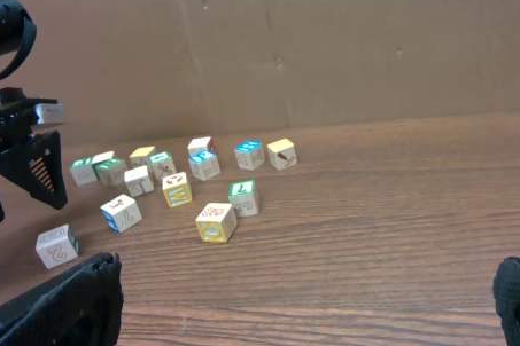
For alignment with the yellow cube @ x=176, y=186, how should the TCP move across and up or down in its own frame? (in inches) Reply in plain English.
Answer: It's 7.1 inches to the left and 7.1 inches down.
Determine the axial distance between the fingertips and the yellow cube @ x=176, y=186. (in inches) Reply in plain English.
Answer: Still 13.0 inches.
